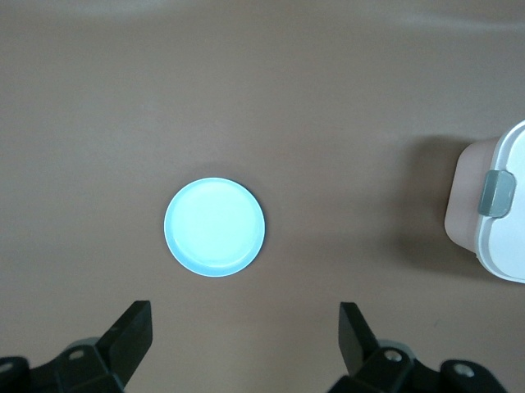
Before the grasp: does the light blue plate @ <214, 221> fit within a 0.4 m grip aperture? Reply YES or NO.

YES

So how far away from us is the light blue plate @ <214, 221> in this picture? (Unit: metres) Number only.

0.603

